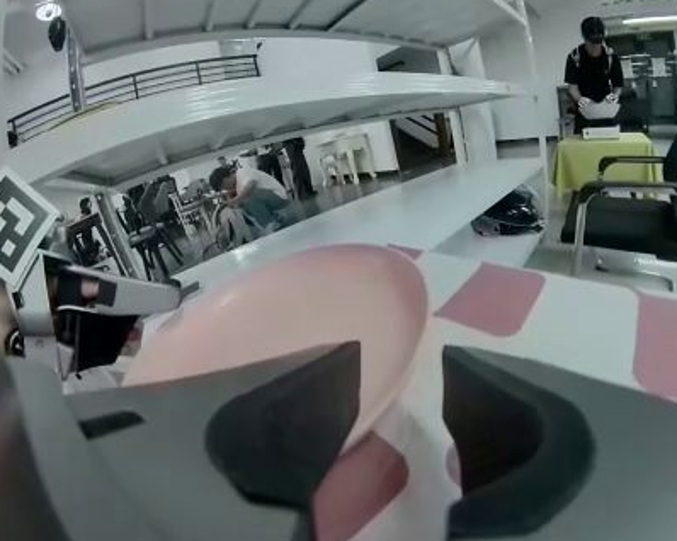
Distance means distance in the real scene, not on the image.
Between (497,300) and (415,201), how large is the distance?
82.0 centimetres

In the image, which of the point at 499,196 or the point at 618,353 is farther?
the point at 499,196

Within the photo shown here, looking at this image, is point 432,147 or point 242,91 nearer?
point 242,91

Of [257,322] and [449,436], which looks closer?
[449,436]

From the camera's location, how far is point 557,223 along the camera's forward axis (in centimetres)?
142.6

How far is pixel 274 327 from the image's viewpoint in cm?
26.4

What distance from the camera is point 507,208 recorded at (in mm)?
1330

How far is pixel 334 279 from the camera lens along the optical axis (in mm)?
265

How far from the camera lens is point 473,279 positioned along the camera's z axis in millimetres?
207

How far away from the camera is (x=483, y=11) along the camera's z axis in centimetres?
65.5

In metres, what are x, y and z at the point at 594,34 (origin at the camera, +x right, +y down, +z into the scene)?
(1.681, -1.583, 0.721)

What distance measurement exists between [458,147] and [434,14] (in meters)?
1.00

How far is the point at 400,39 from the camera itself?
1.02 m

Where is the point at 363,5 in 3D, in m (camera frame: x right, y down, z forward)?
(0.033, -0.949, 0.640)

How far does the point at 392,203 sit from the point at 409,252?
742 mm

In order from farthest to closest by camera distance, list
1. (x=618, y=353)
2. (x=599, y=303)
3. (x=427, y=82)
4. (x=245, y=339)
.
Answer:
(x=427, y=82) > (x=245, y=339) > (x=599, y=303) > (x=618, y=353)

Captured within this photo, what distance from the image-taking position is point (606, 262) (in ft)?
3.13

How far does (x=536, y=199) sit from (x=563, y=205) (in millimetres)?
719

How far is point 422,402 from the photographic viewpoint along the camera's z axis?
13.5cm

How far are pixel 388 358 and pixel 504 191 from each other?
0.97 metres

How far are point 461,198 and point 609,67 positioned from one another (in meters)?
1.94

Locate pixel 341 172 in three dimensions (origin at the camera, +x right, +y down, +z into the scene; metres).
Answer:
(0.002, -1.588, 4.027)

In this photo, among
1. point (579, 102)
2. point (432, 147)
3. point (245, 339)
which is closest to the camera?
point (245, 339)
